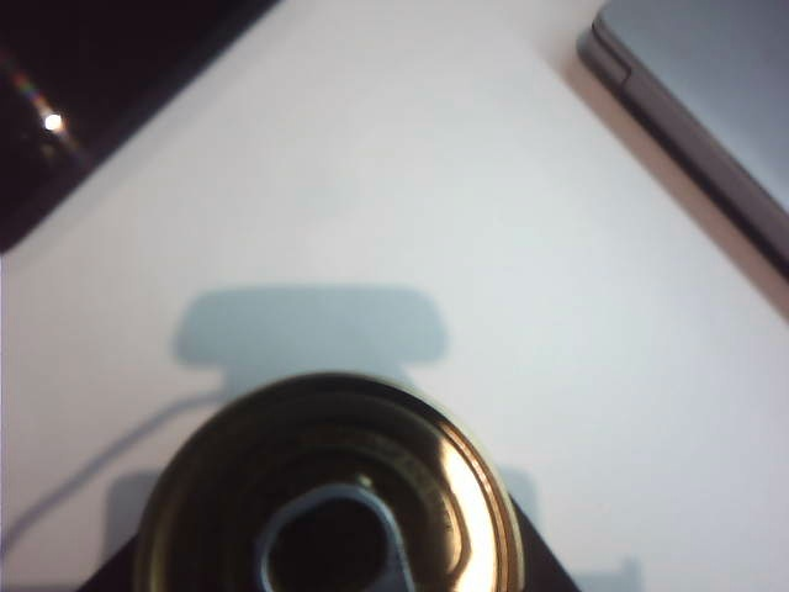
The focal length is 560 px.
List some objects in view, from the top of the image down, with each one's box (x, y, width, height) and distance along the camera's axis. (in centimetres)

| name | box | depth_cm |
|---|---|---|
| gray laptop | [579, 0, 210, 271] | 19.9 |
| black tablet | [0, 0, 276, 252] | 19.9 |

